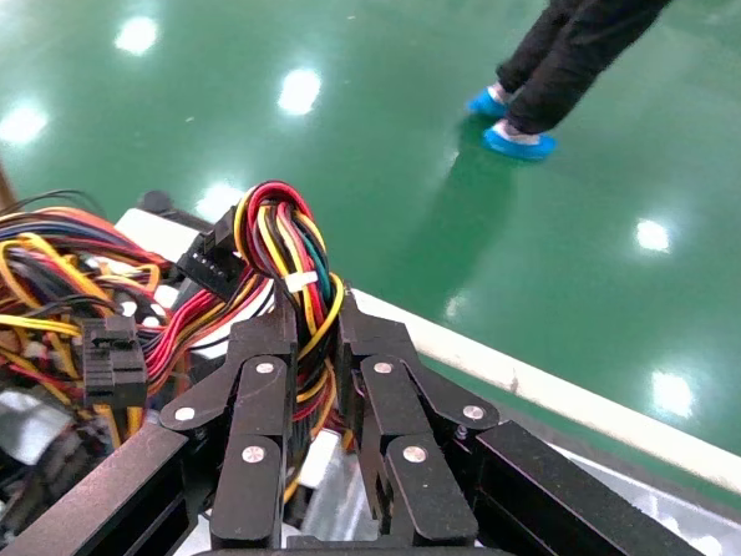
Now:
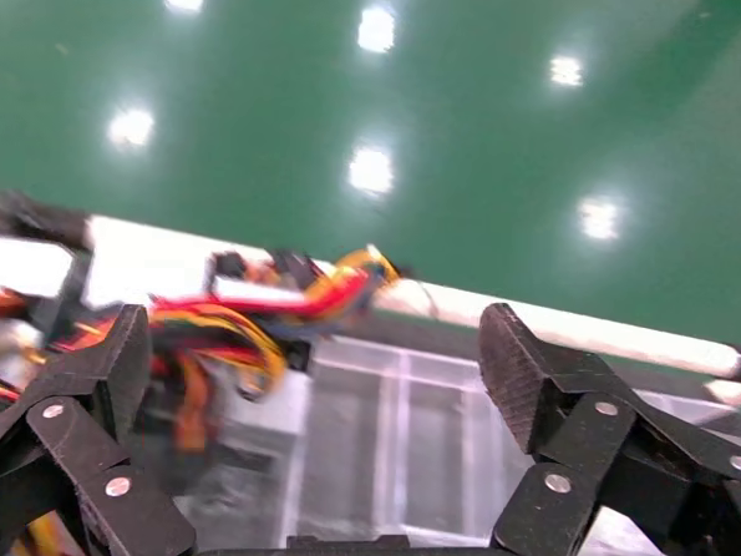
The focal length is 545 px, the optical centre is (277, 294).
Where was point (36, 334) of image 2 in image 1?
[170, 294]
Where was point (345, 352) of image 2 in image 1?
hidden
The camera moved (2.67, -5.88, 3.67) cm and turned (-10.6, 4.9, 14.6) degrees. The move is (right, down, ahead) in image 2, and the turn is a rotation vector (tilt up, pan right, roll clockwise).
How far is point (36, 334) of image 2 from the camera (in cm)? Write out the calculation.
In image 1: (170, 294)
Lens distortion: small
Corrected for the turn = (170, 294) rotated by (10.6, -4.9, -14.6) degrees = (110, 226)
Parallax in y = 226 - 334 = -108 px
Pixels from centre = 226 - 294 = -68 px
Depth = (focal length * move down - pixels from centre * move ahead) / parallax = (545 * (-5.88) - (-68) * 3.67) / (-108) = (-3204.6 - (-249.56)) / (-108) = -2955.04 / (-108) = 27.4 cm
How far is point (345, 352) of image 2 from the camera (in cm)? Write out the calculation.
In image 1: hidden, so can't triangulate
Depth by eye ≈ 40.6 cm
